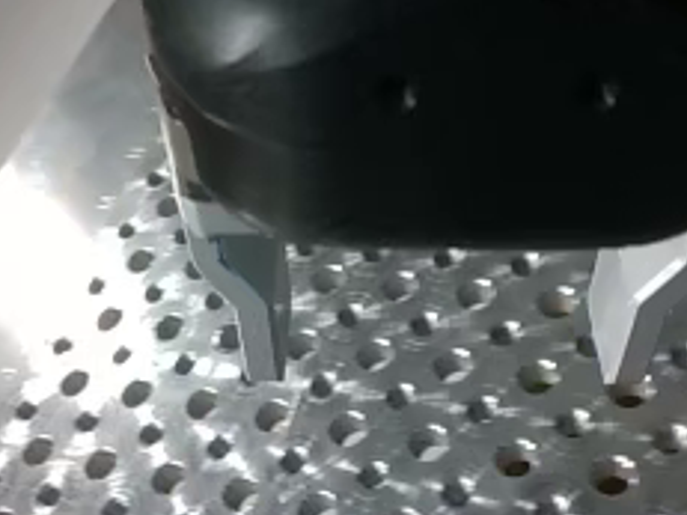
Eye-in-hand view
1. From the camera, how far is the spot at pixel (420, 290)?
Its depth is about 22.0cm.
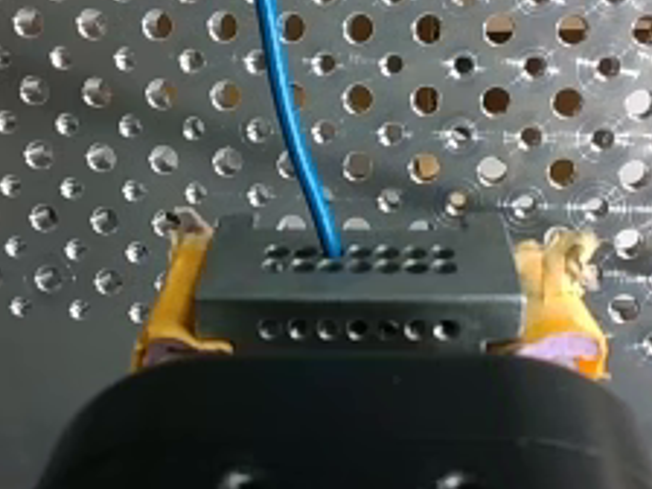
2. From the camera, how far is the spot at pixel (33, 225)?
Its depth is about 28.5cm.
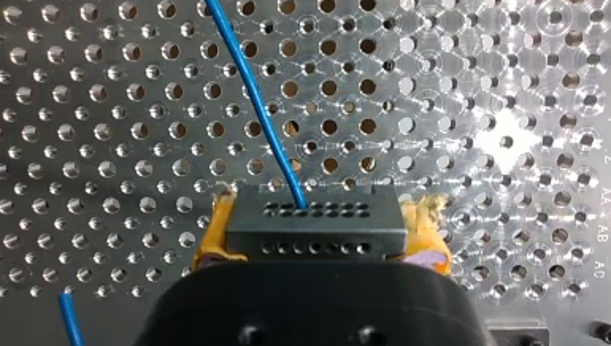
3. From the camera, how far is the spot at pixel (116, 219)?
Its depth is about 26.8cm.
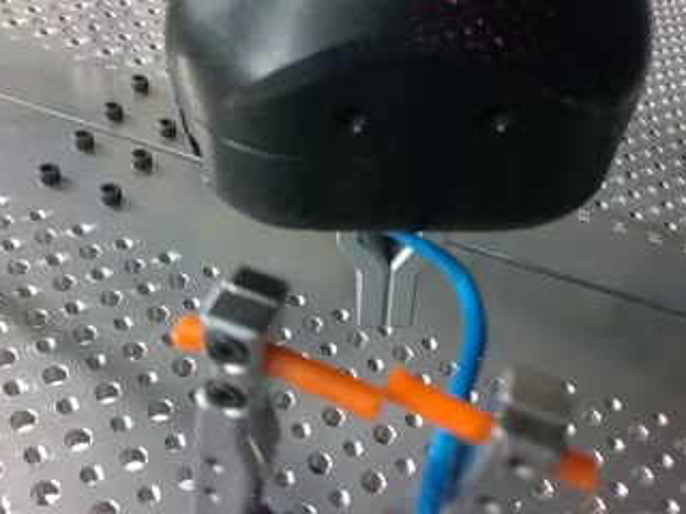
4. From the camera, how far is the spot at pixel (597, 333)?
Its depth is about 30.4cm.
